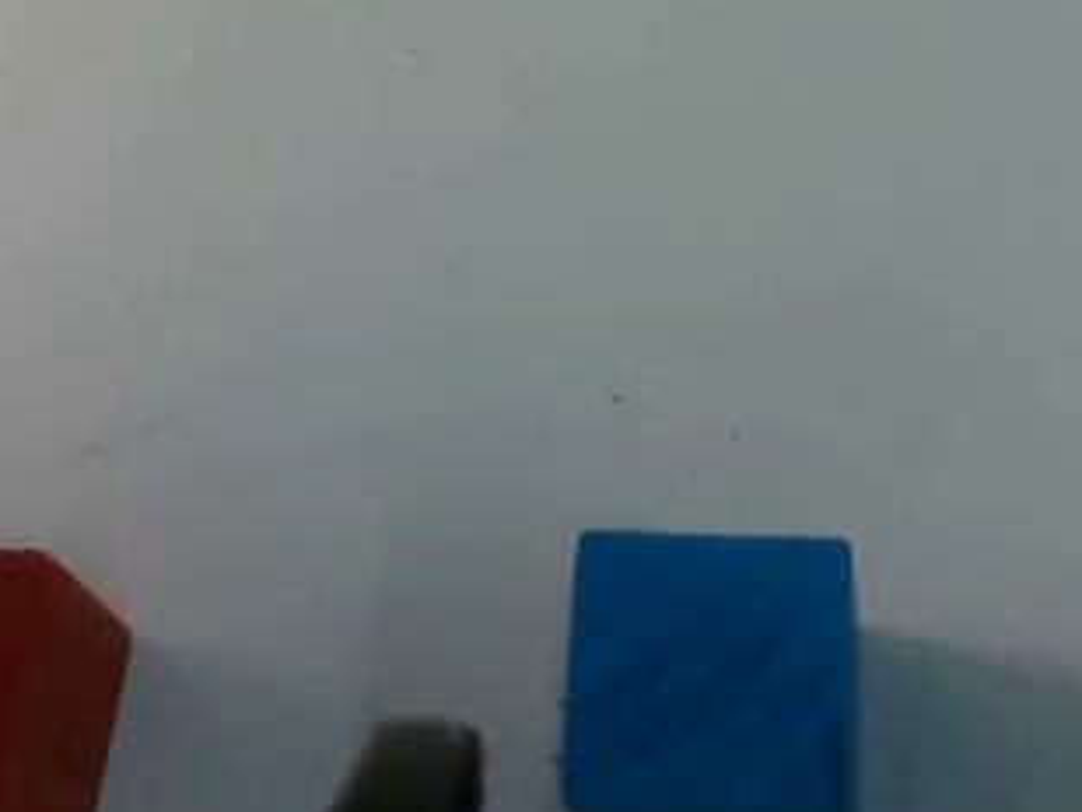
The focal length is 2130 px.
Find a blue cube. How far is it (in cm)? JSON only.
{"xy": [716, 645], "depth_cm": 37.2}
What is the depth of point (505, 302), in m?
0.47
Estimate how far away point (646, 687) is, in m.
0.37
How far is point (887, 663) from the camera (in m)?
0.42
